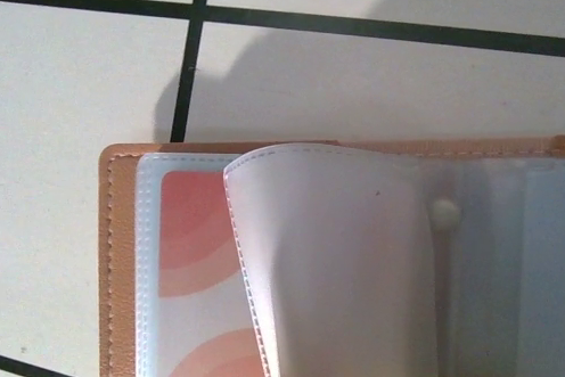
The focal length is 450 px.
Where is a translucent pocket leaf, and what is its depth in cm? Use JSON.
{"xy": [332, 280], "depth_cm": 8.7}
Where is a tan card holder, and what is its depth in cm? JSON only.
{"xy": [115, 293], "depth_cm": 11.6}
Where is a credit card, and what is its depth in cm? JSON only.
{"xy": [189, 303], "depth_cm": 10.9}
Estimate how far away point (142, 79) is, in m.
0.113
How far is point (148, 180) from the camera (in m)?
0.112
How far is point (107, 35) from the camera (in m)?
0.115
